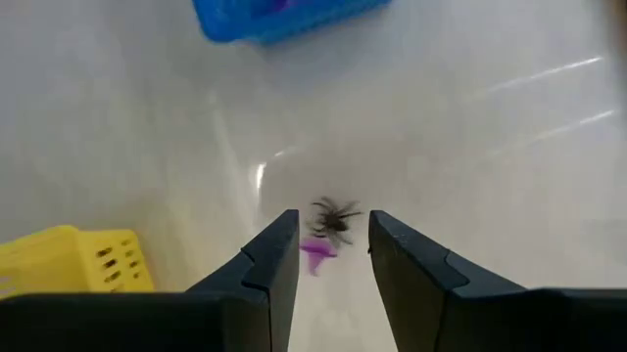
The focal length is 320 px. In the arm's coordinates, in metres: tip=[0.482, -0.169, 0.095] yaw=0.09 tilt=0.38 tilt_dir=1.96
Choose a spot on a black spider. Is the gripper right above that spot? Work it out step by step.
Black spider: at (334, 217)
Spot straight below the gripper: (345, 204)
Offset right in the image ≈ -0.007 m
Offset up in the image ≈ -0.008 m
Image right, in the arm's axes = (cos(yaw), sin(yaw)) = (cos(0.09), sin(0.09)) = (0.996, 0.090)
Image up, in the arm's axes = (-sin(yaw), cos(yaw)) = (-0.090, 0.996)
Move = offset right × image right + offset up × image up = -0.007 × (0.996, 0.090) + (-0.008) × (-0.090, 0.996) = (-0.006, -0.009) m
New position = tip + move = (0.482, -0.169) + (-0.006, -0.009) = (0.476, -0.178) m
Distance to move = √((-0.006)² + (-0.009)²) = 0.011 m
Lined up (within 0.02 m)? 0.011 < 0.02, so yes
